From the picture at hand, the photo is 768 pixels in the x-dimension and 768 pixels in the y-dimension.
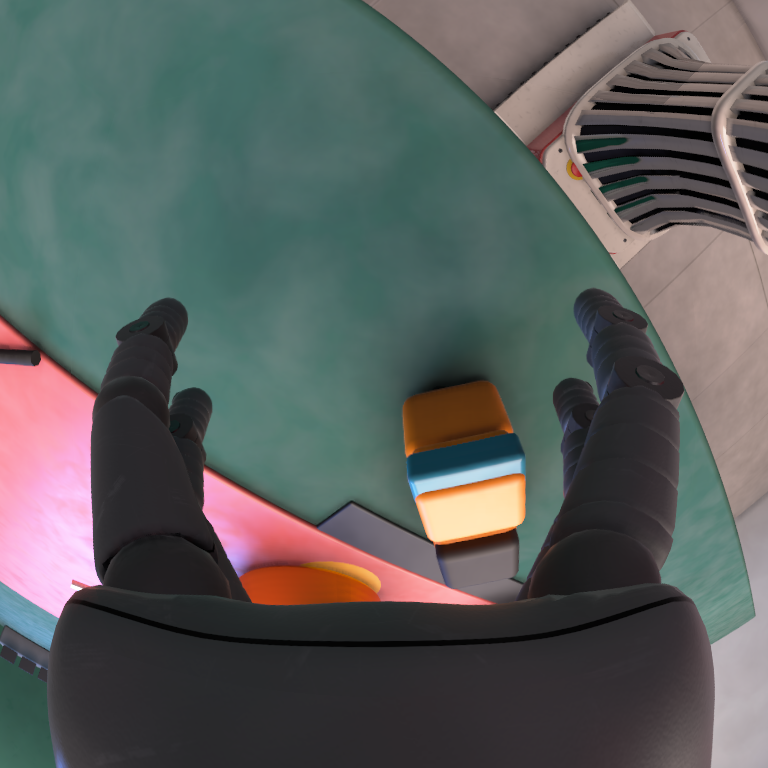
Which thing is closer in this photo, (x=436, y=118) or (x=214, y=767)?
(x=214, y=767)

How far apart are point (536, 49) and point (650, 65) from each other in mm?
327

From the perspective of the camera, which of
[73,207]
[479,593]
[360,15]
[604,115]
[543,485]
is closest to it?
[360,15]

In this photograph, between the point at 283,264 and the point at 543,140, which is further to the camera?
the point at 543,140

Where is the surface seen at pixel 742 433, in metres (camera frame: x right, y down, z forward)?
(1.716, 0.237, 1.353)

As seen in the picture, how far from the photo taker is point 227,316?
0.179 metres

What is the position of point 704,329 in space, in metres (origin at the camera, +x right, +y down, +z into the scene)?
(1.105, -0.188, 1.056)

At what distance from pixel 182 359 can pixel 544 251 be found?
18.7cm

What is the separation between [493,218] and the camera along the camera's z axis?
0.155m

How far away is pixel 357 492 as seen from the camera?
0.250 meters

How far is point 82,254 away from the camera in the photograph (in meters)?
0.155

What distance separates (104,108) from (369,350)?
0.577 feet

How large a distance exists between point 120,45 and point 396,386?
0.217 meters

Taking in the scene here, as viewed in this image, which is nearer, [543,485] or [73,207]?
[73,207]

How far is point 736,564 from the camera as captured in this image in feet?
1.310

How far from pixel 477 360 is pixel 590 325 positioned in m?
0.087

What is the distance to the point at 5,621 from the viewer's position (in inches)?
29.35

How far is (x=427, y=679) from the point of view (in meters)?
0.026

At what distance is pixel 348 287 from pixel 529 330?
8.9 cm

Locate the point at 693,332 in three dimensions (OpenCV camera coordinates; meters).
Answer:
(1.053, -0.175, 1.064)

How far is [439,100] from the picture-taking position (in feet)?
0.417

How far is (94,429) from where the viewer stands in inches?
2.54

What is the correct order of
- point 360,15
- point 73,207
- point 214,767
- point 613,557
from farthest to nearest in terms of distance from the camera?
point 73,207
point 360,15
point 613,557
point 214,767
